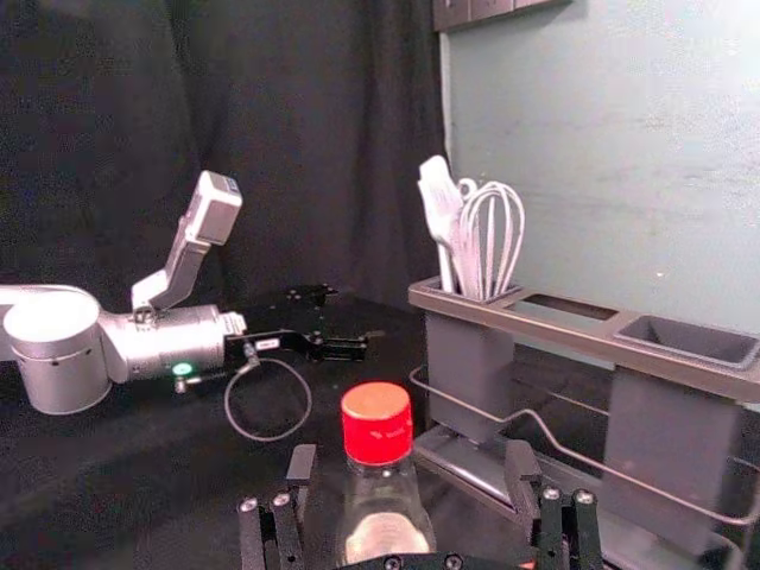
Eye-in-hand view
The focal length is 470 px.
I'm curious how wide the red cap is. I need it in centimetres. ~2.8 cm
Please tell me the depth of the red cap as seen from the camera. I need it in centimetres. ~19.2 cm
